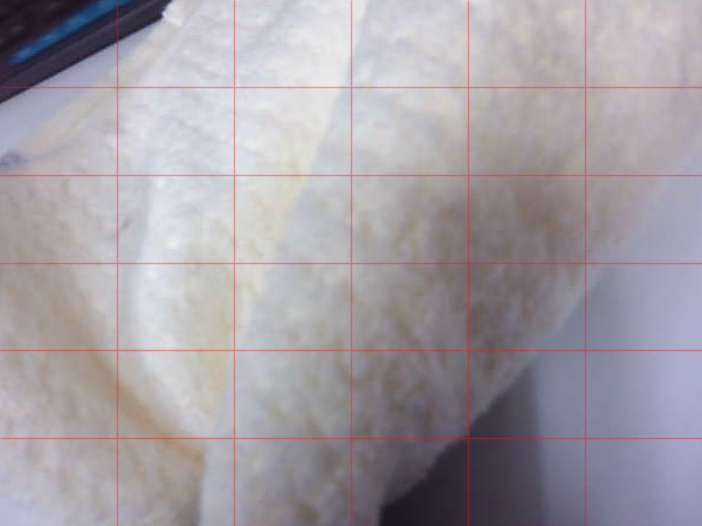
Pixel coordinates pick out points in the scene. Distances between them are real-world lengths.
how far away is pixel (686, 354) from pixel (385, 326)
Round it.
Approximately 3 inches.
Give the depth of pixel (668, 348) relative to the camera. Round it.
Pixel (668, 348) sits about 4 inches away.
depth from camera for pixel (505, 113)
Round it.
Looks like 4 inches.
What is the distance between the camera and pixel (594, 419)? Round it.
It's 4 inches away.
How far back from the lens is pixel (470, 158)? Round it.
Roughly 4 inches from the viewpoint.
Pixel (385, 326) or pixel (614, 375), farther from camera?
Farther: pixel (614, 375)
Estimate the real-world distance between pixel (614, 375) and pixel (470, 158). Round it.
Somewhere around 2 inches.
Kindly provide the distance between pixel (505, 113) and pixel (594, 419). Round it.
The distance is about 3 inches.
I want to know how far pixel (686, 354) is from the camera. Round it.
Maybe 4 inches.
